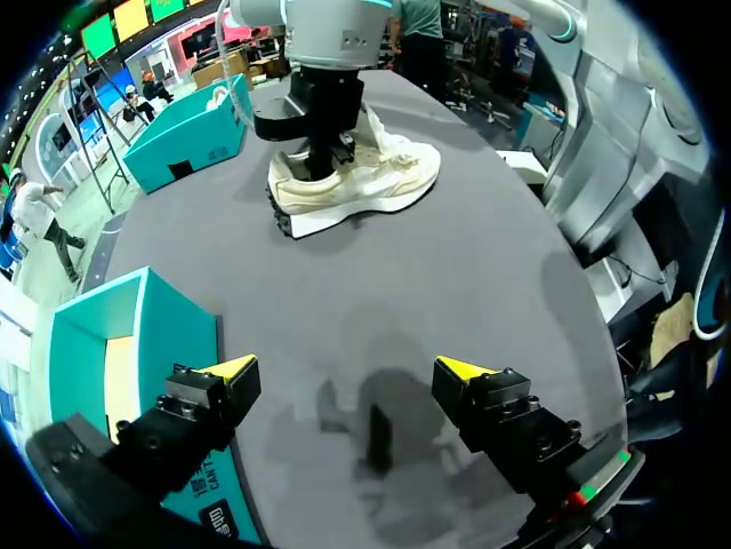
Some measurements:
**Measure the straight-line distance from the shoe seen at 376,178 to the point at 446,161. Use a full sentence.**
Taking depth into account, the shoe seen at 376,178 and the point at 446,161 are 0.216 m apart.

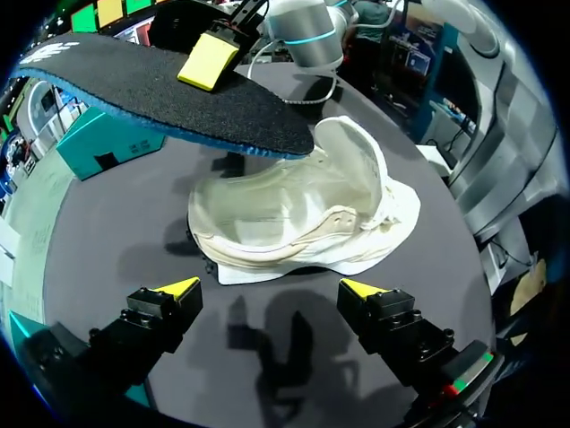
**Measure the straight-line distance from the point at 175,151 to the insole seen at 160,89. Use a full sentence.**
Taking depth into account, the point at 175,151 and the insole seen at 160,89 are 0.327 m apart.

